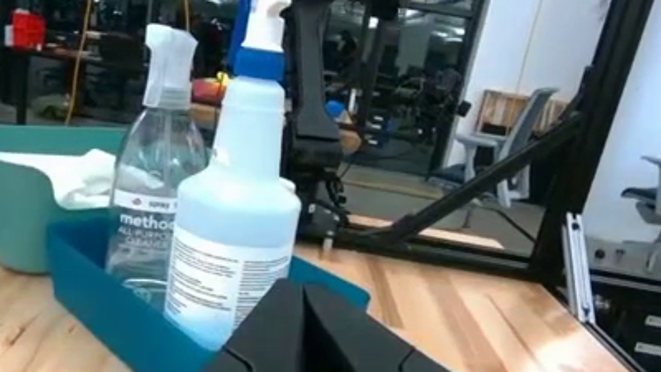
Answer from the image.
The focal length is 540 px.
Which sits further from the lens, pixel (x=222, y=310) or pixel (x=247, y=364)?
pixel (x=222, y=310)

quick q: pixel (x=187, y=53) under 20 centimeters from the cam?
nope

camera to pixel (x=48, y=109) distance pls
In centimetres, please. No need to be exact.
488 centimeters

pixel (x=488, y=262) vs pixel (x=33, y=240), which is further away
pixel (x=488, y=262)

